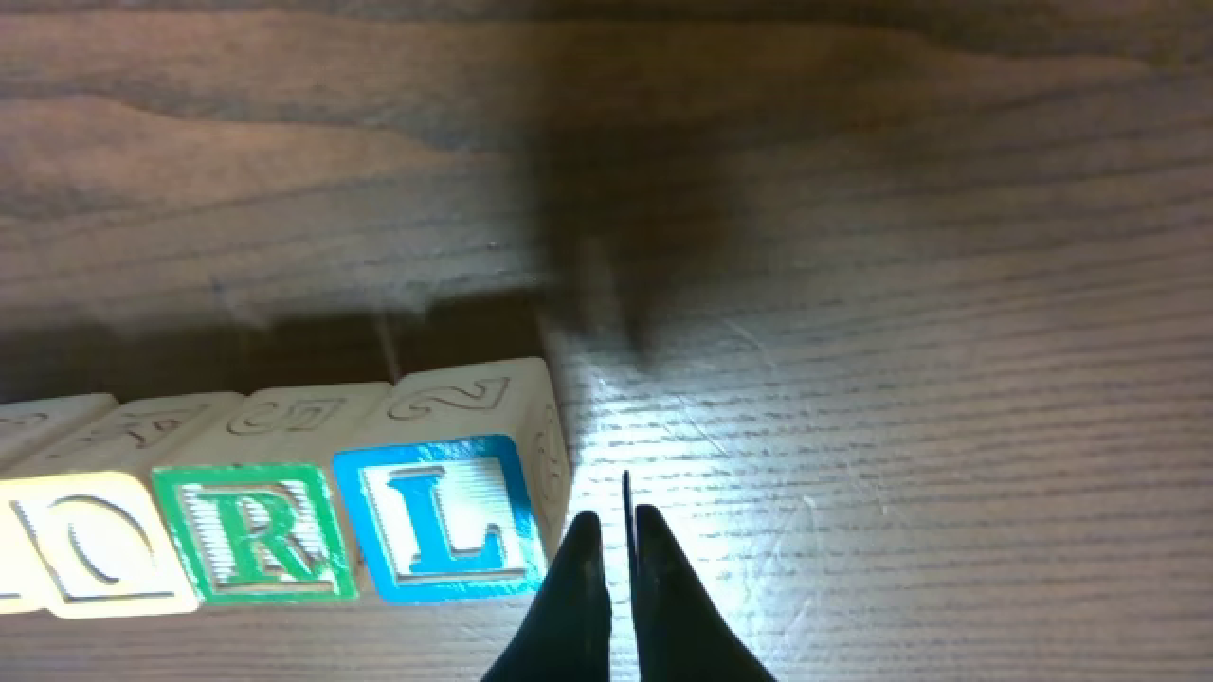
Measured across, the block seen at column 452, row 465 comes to 0.039 m.
